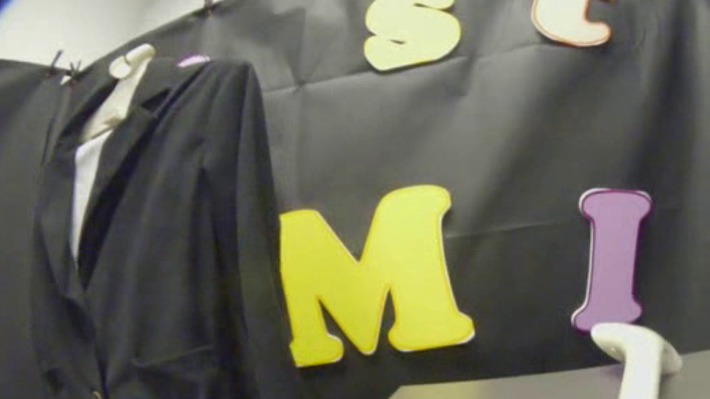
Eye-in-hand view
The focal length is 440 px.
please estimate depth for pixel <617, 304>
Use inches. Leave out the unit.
26.7
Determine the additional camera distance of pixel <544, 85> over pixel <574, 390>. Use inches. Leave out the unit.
13.8
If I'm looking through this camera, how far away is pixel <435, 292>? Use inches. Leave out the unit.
29.0
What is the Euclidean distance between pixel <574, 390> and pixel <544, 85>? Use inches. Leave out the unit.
24.1
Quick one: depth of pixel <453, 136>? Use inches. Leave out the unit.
31.1
